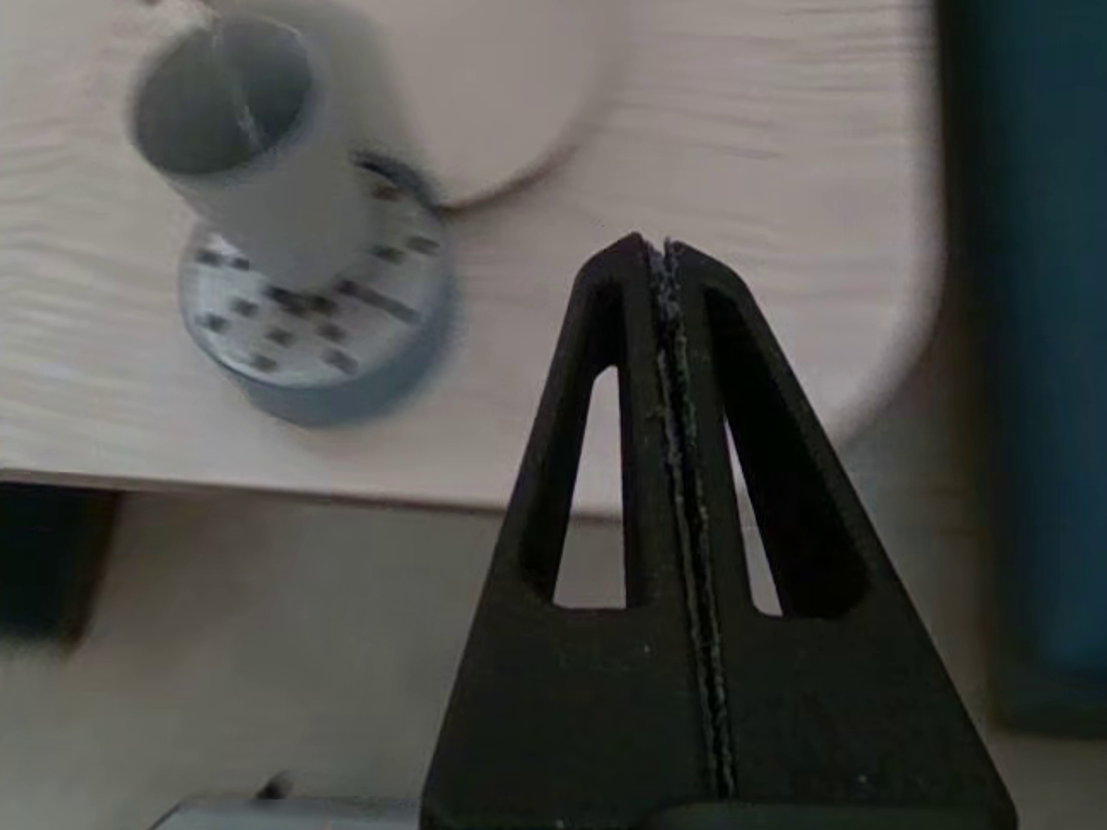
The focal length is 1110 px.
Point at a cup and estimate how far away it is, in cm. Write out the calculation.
Location: (212, 72)
Edge pixels: (171, 45), (370, 244)
Span in the image = sqrt((370 - 171)**2 + (244 - 45)**2) = 281 px
Actual span ~ 11.8 cm
Depth = focal length * actual span / span in the image = 1110 * 11.8 / 281 = 46.6 cm
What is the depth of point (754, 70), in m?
0.589
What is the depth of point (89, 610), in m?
1.282
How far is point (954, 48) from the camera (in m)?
1.019
